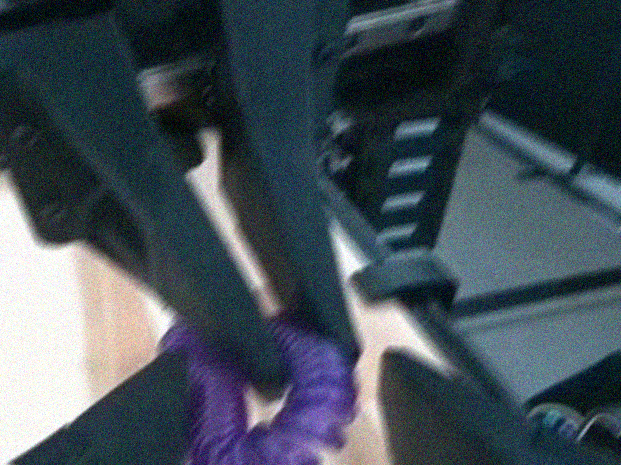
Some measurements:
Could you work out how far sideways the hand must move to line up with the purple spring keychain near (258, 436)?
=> 6 mm to the left
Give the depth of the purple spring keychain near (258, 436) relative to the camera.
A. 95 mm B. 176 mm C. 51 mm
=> A
